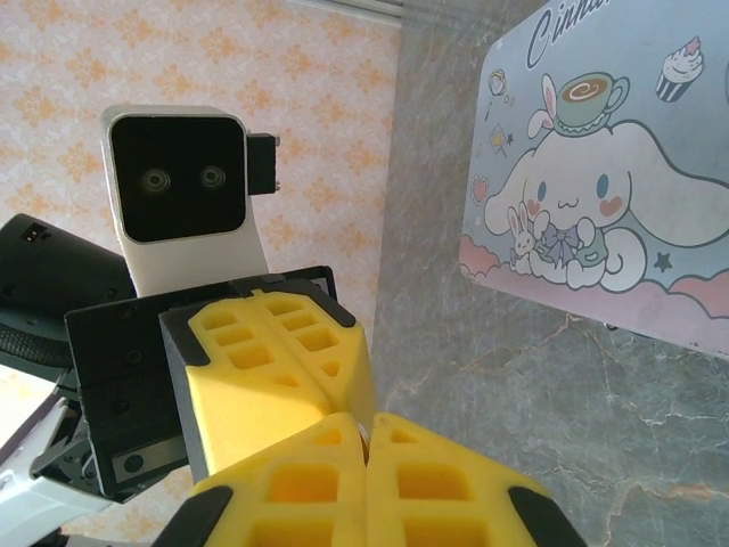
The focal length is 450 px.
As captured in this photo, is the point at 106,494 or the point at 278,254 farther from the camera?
the point at 278,254

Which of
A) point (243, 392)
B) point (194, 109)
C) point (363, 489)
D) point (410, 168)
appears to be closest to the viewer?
point (363, 489)

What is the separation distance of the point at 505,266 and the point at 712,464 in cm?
11.6

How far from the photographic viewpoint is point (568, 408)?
0.868 feet

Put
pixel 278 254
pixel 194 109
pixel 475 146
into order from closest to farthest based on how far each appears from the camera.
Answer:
pixel 194 109 → pixel 475 146 → pixel 278 254

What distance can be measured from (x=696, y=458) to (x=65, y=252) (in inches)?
11.54

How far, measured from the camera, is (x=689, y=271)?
11.9 centimetres

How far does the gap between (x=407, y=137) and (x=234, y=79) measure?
0.314 metres

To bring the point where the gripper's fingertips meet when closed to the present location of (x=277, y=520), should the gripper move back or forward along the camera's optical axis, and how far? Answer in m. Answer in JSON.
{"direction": "back", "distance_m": 0.035}

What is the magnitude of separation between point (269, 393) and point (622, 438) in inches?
8.05

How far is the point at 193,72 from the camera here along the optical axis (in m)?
0.700

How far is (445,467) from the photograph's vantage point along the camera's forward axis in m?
0.071

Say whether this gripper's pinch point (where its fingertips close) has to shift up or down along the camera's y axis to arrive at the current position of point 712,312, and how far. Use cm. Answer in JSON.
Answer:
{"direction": "up", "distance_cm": 2.4}

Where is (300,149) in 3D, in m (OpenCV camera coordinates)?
(-0.116, -0.201, 0.746)

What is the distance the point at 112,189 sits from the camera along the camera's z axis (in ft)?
0.459

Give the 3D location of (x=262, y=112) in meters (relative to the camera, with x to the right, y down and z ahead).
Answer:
(-0.175, -0.258, 0.728)

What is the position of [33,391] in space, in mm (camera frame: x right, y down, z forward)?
(-464, 168, 610)

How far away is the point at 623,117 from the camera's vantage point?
0.145 m

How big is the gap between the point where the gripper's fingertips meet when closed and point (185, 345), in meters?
0.057

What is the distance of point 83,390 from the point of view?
0.139 metres

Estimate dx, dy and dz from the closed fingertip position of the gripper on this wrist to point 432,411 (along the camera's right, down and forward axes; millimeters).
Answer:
(64, 111, 364)

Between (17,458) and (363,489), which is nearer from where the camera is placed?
(363,489)

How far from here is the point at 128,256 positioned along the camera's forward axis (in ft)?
0.491

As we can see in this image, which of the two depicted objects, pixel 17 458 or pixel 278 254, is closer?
pixel 17 458

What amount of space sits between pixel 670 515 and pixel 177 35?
813 millimetres

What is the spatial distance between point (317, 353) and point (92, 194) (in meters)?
0.706

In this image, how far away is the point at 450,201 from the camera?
1.498 feet
